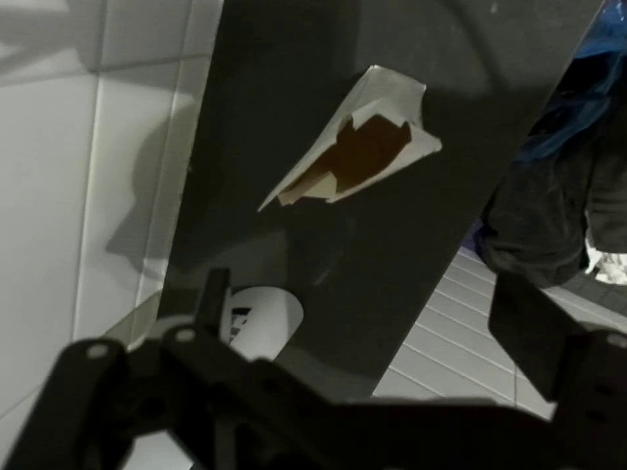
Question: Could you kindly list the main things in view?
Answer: Torn paper-like item, rounded white object, white tiles, dark fabric, blue material, black gripper parts

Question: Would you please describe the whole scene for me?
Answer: A torn, pale paper-like item with a brown area in its middle lies on a dark, flat surface, with a rounded white object nearby. White tiles run along the left side, and dark fabric and some blue material are visible on the right. Black gripper parts fill the lower edge of the view.

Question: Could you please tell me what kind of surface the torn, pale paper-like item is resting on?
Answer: A dark, flat surface

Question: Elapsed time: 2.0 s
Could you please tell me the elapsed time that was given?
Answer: 2.0 s

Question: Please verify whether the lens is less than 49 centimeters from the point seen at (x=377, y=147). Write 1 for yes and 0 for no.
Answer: 1

